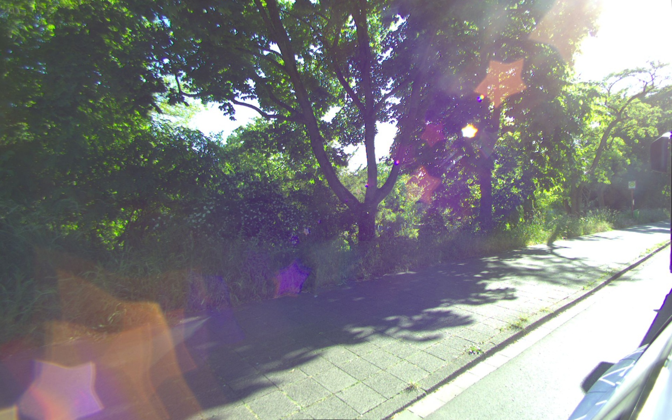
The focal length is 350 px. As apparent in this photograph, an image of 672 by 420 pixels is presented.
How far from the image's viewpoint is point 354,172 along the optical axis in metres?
17.1

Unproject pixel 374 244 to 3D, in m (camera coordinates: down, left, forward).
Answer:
(0.80, -0.93, 7.53)

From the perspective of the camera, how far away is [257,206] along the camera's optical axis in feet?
27.4

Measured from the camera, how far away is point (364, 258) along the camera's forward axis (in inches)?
267

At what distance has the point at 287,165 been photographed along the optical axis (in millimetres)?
16251

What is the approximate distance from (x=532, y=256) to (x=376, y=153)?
4.82 meters

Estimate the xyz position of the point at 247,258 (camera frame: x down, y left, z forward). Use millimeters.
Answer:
(815, 1361, 5613)

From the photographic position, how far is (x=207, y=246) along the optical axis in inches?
233

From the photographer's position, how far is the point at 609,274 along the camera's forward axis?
705 centimetres

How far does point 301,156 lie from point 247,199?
484cm

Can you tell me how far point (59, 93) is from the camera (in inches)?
198

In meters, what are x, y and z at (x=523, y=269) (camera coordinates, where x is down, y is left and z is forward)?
(1.28, -4.04, 7.29)

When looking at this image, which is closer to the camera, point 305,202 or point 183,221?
point 183,221

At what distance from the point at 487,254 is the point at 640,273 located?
10.0 feet

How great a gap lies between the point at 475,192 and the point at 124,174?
14282 mm

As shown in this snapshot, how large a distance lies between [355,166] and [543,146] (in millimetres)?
8041

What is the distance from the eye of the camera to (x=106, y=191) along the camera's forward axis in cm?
631

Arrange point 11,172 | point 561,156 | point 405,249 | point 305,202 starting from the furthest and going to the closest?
point 561,156, point 305,202, point 405,249, point 11,172

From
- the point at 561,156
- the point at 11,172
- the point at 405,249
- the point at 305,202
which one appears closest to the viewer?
the point at 11,172

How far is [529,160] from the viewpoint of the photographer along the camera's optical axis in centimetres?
1384

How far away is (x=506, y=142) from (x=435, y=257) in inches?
323

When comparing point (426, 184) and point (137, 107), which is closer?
point (137, 107)

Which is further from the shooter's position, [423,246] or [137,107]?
[423,246]
